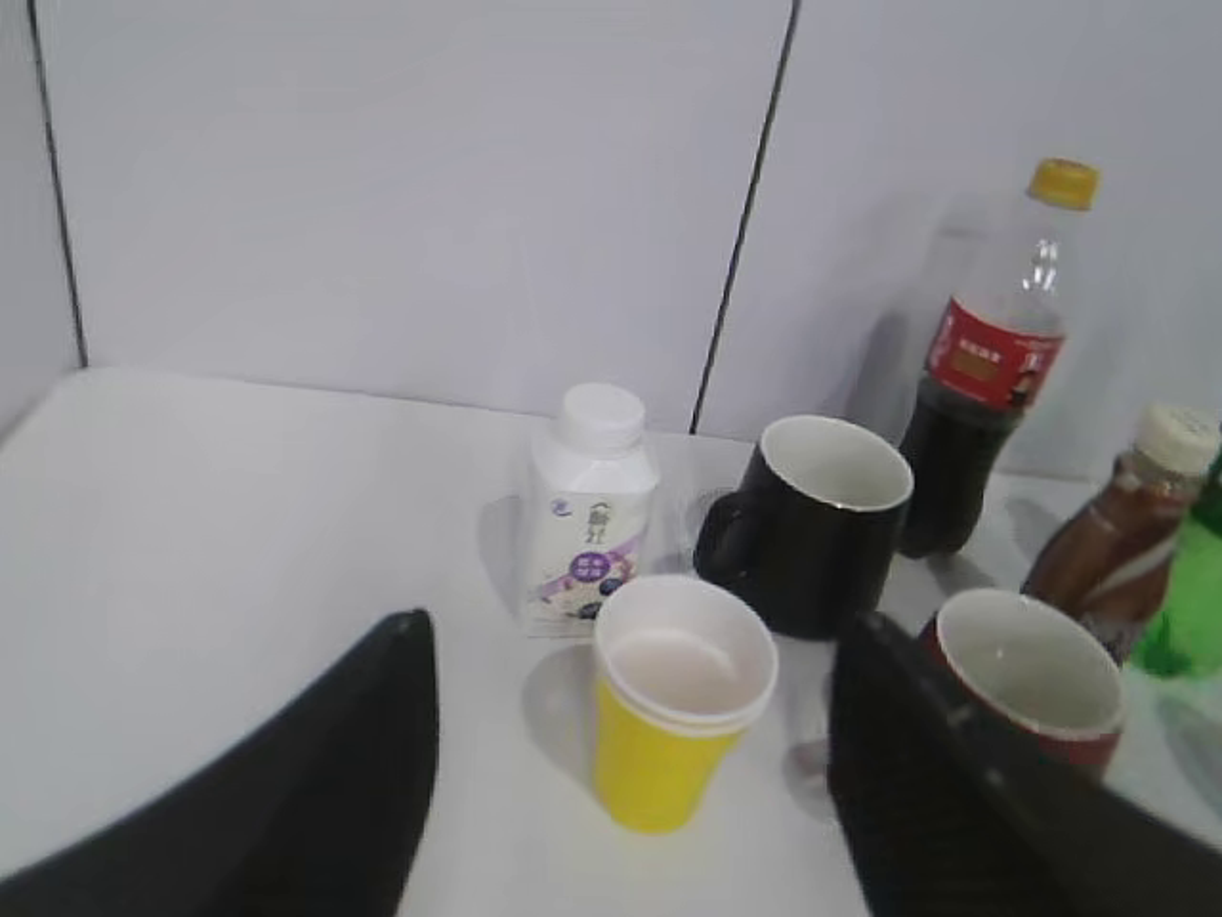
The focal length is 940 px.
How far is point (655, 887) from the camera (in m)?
0.366
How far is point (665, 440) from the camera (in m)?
0.640
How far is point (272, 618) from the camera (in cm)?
44.8
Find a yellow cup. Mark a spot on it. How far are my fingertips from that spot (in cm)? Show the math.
Where the fingertips would meet: at (628, 673), depth ≈ 12.0 cm
Yellow cup: at (678, 719), depth ≈ 33.5 cm
Ahead = object depth − fingertip depth = 33.5 − 12.0 = 21.5 cm
Right of the fingertips ≈ 2.2 cm
Down from the fingertips ≈ 7.3 cm
Distance = √(ahead² + right² + down²) = √(21.5² + 2.2² + 7.3²) = 22.8 cm
